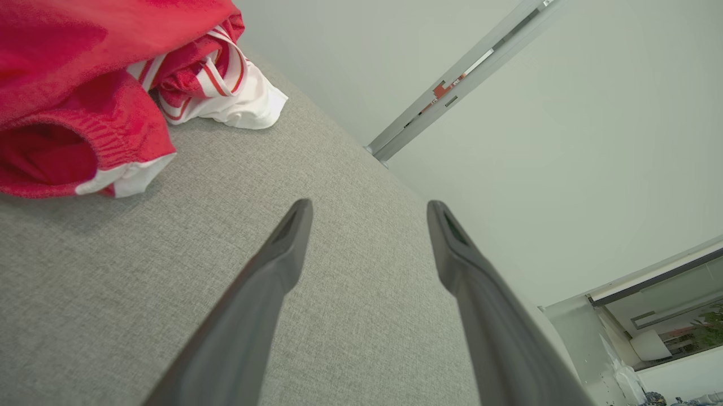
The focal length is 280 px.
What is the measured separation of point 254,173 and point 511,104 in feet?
2.19

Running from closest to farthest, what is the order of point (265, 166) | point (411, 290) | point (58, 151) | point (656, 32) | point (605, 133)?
point (58, 151) < point (265, 166) < point (411, 290) < point (656, 32) < point (605, 133)

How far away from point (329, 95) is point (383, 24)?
0.21m

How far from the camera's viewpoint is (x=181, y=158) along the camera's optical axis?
0.663 feet

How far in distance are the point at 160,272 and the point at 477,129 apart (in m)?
0.74

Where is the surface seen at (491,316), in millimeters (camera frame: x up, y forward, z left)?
(-29, 64, -30)

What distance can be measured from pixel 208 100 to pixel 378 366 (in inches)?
10.01

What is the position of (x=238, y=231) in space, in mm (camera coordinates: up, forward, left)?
(-27, 201, 90)

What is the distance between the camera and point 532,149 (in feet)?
2.42

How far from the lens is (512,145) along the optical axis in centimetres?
73.9

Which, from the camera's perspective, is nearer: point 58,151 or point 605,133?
point 58,151

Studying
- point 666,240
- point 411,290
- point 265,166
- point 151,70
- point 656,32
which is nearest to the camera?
point 151,70

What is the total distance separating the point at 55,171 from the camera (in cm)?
12.8

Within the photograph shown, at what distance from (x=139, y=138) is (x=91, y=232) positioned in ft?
0.20

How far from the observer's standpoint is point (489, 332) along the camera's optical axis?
0.06m

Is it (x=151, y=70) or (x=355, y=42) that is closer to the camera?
(x=151, y=70)

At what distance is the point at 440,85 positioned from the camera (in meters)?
0.67

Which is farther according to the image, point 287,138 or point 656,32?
point 656,32

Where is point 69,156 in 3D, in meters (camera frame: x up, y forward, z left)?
(0.018, 0.127, 0.141)

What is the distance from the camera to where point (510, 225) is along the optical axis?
89.9 cm

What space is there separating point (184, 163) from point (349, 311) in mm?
172

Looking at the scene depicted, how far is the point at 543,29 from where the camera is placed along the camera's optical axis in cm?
58.0

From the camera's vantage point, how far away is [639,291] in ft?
11.52
